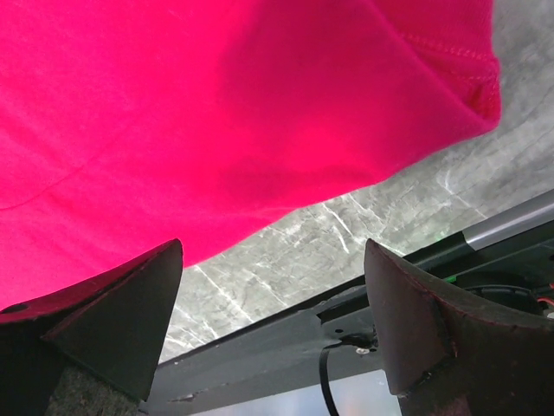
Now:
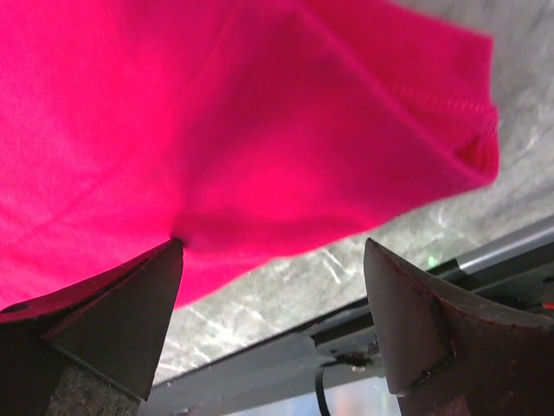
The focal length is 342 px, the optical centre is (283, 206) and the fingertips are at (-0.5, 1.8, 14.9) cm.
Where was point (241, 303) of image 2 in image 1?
[252, 271]
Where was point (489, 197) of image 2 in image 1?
[495, 161]
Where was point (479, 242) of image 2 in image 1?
[486, 214]
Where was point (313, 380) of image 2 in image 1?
[318, 365]
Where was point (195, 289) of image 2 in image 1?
[210, 246]
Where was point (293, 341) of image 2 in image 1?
[299, 320]
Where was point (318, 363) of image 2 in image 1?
[323, 346]
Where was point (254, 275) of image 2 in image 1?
[267, 237]
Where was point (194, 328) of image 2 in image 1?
[205, 296]
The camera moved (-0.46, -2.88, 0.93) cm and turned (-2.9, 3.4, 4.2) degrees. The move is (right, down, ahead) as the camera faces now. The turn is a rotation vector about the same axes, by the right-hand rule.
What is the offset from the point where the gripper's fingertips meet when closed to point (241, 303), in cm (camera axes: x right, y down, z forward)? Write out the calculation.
In image 1: (252, 271)
Lens distortion: small
Without the rotation = (252, 271) rotated by (2.9, -3.4, -4.2) degrees = (236, 256)
Parallax in y = 256 - 303 = -47 px
Pixels from centre = 256 - 206 = 50 px
Depth = (focal length * move down - pixels from centre * move ahead) / parallax = (342 * (-2.88) - 50 * 0.93) / (-47) = (-984.96 - 46.5) / (-47) = -1031.46 / (-47) = 21.9 cm
Right of the camera = (x - centre x) * depth / focal length = (241 - 283) * 21.9 / 342 = -2.7 cm
Down from the camera = (y - centre y) * depth / focal length = (303 - 206) * 21.9 / 342 = 6.2 cm
Offset = (right, down, depth) - fingertips = (-2.7, 6.2, 21.9) - (-0.5, 1.8, 14.9) = (-2.2, 4.4, 7.0) cm
Between the fingers? no
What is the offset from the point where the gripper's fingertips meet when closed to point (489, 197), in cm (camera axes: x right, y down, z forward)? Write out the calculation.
In image 1: (495, 161)
Lens distortion: small
Without the rotation = (495, 161) rotated by (2.9, -3.4, -4.2) degrees = (465, 131)
Parallax in y = 131 - 197 = -66 px
Pixels from centre = 131 - 206 = -75 px
Depth = (focal length * move down - pixels from centre * move ahead) / parallax = (342 * (-2.88) - (-75) * 0.93) / (-66) = (-984.96 - (-69.75)) / (-66) = -915.21 / (-66) = 13.9 cm
Right of the camera = (x - centre x) * depth / focal length = (489 - 283) * 13.9 / 342 = 8.4 cm
Down from the camera = (y - centre y) * depth / focal length = (197 - 206) * 13.9 / 342 = -0.4 cm
Offset = (right, down, depth) - fingertips = (8.4, -0.4, 13.9) - (-0.5, 1.8, 14.9) = (8.9, -2.2, -1.0) cm
Between the fingers? no
